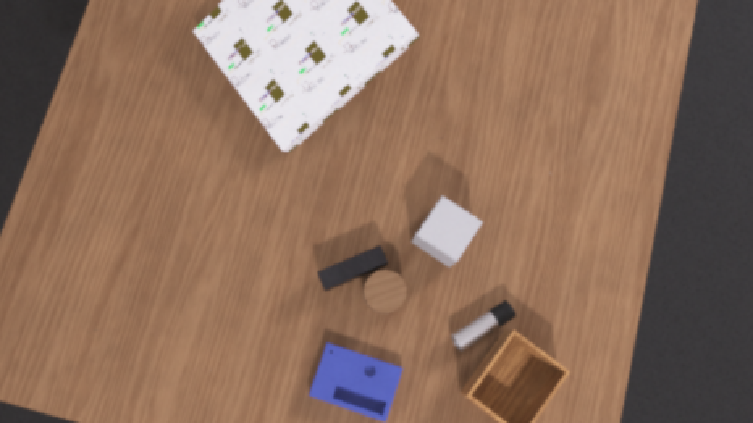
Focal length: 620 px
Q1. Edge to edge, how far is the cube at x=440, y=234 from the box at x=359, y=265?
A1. 3.5 cm

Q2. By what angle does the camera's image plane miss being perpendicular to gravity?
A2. 12 deg

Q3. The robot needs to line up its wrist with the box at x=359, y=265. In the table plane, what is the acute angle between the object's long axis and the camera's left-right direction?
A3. 24 deg

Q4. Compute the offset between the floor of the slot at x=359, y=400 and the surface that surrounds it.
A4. 1.1 cm

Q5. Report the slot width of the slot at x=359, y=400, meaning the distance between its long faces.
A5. 1.3 cm

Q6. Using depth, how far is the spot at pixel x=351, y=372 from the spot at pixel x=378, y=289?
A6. 9.1 cm

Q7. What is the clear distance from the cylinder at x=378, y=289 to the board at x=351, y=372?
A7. 4.7 cm

